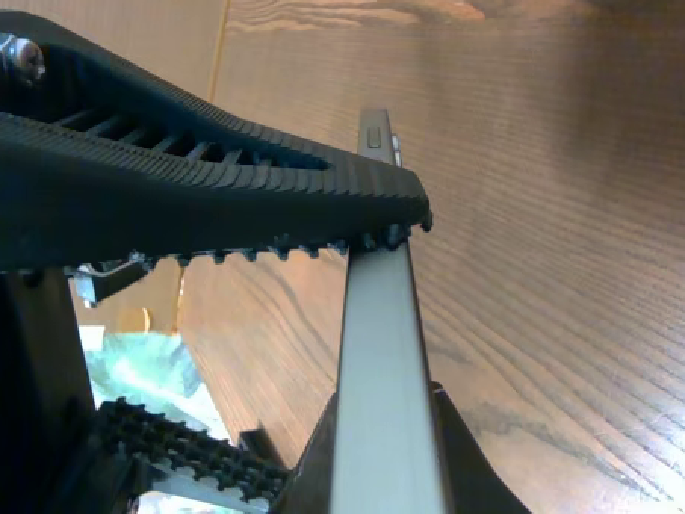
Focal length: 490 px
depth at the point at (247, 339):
54.4 cm.
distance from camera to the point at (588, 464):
20.2 cm.
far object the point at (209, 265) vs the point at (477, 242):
The point at (209, 265).
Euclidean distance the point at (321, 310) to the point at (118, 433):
26.8 cm.
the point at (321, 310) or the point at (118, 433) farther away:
The point at (321, 310).
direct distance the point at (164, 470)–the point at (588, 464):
16.9 cm.
